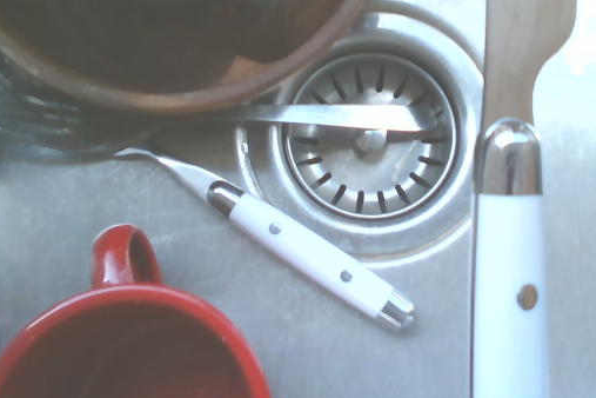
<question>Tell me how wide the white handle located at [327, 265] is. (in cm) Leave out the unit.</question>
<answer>1.6</answer>
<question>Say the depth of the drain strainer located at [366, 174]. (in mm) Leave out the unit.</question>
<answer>327</answer>
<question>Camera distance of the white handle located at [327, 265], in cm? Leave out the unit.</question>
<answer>29.3</answer>
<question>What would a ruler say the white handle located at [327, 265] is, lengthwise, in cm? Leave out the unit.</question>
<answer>7.4</answer>
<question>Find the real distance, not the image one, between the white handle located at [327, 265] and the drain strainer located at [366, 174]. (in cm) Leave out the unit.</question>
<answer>5.1</answer>
